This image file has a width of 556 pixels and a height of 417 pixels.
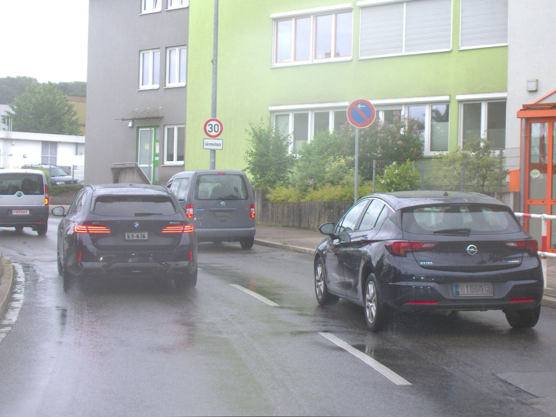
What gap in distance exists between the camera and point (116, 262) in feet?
51.4

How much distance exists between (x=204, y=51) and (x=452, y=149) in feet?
39.5

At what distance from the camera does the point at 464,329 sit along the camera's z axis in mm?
11420

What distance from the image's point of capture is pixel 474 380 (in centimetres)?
938

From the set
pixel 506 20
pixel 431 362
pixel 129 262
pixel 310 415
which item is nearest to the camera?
pixel 310 415

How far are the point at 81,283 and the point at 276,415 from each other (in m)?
8.34

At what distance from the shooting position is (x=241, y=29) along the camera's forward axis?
43.1m

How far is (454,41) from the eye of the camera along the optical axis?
3636 cm

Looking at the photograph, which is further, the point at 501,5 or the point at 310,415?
the point at 501,5

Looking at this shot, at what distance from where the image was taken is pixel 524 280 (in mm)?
11470

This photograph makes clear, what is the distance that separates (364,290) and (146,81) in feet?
133

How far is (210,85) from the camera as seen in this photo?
145 ft

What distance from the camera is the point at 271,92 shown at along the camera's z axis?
4197cm

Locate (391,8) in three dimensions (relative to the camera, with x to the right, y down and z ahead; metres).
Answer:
(3.65, -6.36, 38.17)

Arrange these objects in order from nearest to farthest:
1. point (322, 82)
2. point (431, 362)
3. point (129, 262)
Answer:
point (431, 362), point (129, 262), point (322, 82)

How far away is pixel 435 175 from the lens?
33.6 m

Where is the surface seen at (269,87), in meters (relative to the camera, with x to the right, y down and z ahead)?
(-0.30, -4.26, 42.01)

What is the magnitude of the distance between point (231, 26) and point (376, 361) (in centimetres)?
3426

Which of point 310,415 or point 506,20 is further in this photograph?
point 506,20

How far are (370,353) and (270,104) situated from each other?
31490 mm

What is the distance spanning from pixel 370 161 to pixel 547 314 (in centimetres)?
2428

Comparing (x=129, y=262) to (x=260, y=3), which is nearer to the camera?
(x=129, y=262)

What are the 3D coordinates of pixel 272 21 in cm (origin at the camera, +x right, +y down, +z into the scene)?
(-21, -656, 4200)
